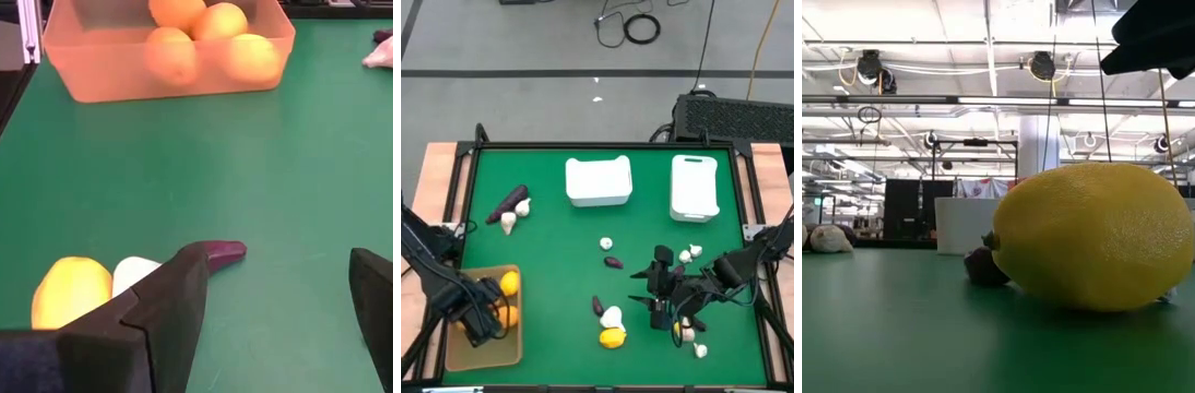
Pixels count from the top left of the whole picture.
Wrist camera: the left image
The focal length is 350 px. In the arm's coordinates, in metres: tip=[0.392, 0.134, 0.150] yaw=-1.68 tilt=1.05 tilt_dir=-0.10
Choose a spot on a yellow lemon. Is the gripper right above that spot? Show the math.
Yellow lemon: pixel (71, 294)
Spot straight below the gripper: (269, 377)
Error right in the picture ≈ -0.117 m
Error up in the picture ≈ 0.032 m
Picture right, in the arm's axes = (cos(yaw), sin(yaw)) = (cos(-1.68), sin(-1.68)) = (-0.109, -0.994)
Picture up, in the arm's axes = (-sin(yaw), cos(yaw)) = (0.994, -0.109)
Move = error right · picture right + error up · picture up = -0.117 · (-0.109, -0.994) + 0.032 · (0.994, -0.109) = (0.045, 0.113) m
Goal = tip + move = (0.392, 0.134) + (0.045, 0.113) = (0.437, 0.247) m
Length of the move = √(0.045² + 0.113²) = 0.122 m
Lined up (within 0.02 m)? 0.122 ≥ 0.02, so no
